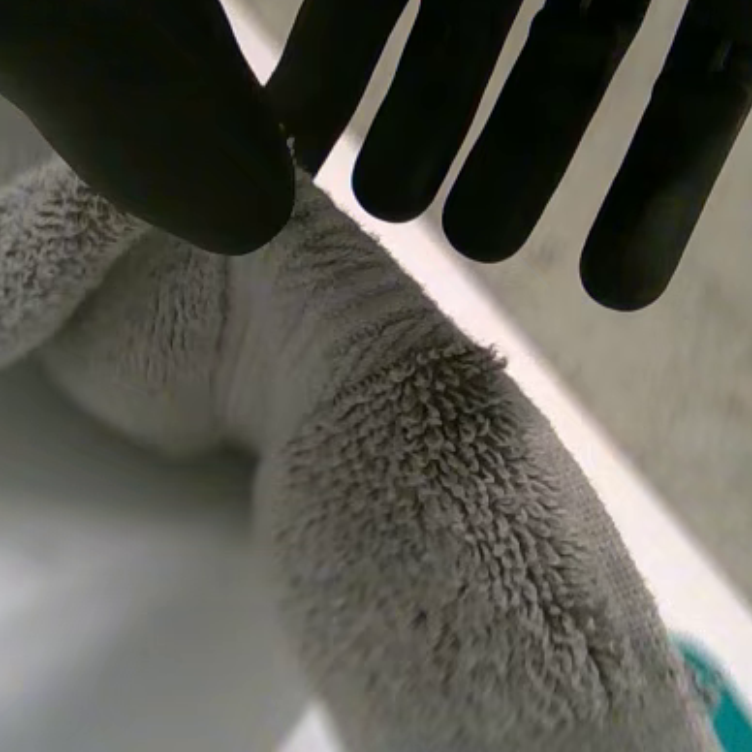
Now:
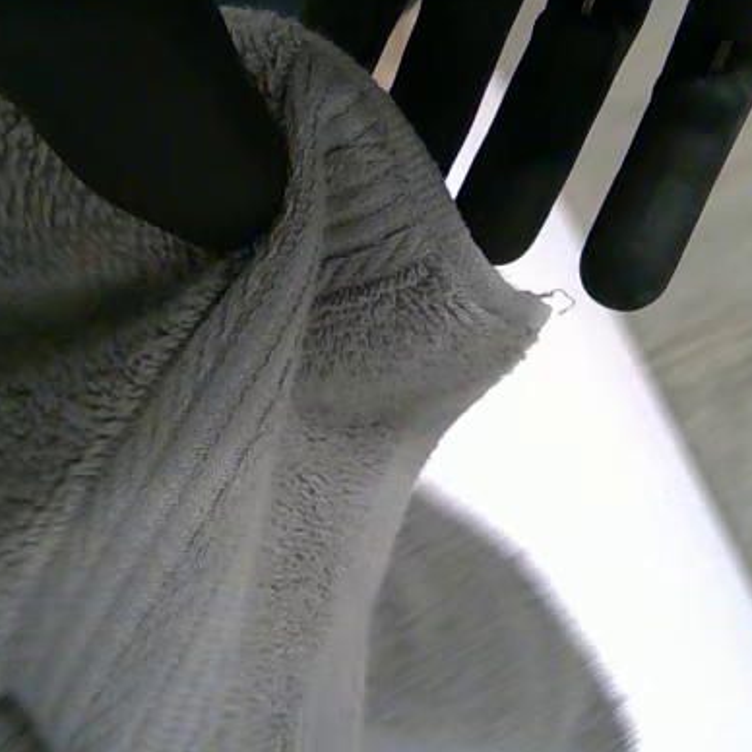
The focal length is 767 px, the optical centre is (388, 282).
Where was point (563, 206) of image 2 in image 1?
[265, 41]
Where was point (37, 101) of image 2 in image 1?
on the gripper
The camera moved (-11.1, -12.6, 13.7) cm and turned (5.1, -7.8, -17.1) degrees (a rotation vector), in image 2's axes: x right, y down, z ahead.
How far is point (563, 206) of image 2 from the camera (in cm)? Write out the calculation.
In image 1: (265, 41)
Lens distortion: small
With the camera's turn undone = (265, 41) rotated by (-5.1, 7.8, 17.1) degrees = (434, 105)
Disparity in x = 434 - 563 = -129 px
Pixels from centre = 434 - 388 = 46 px
Depth = (focal length · move right - pixels from centre · move ahead) / disparity = (767 · (-11.1) - 46 · 13.7) / (-129) = (-8513.7 - 630.2) / (-129) = -9143.9 / (-129) = 70.9 cm
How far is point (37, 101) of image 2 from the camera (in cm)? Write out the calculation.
In image 1: it moves with the camera, so can't triangulate
Depth ≈ 7.2 cm
